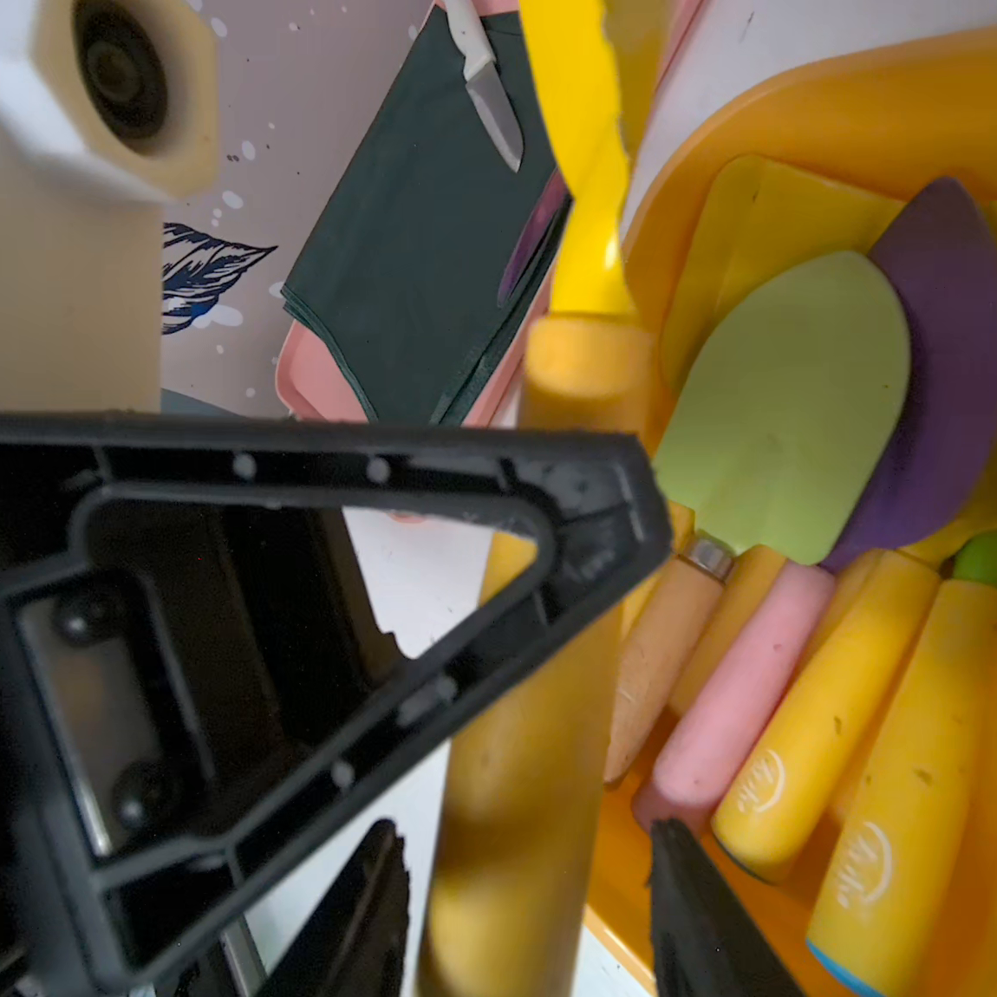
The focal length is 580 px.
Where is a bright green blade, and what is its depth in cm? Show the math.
Position in the image: (780, 427)
Edges: (700, 353), (884, 445)
Apparent span = sqrt((884 - 700)**2 + (445 - 353)**2) = 206 px
Real span ~ 6.8 cm
Distance from the camera = focal length * real span / apparent span = 580 * 6.8 / 206 = 19.1 cm
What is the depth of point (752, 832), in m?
0.180
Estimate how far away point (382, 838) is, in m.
0.088
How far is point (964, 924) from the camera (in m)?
0.141
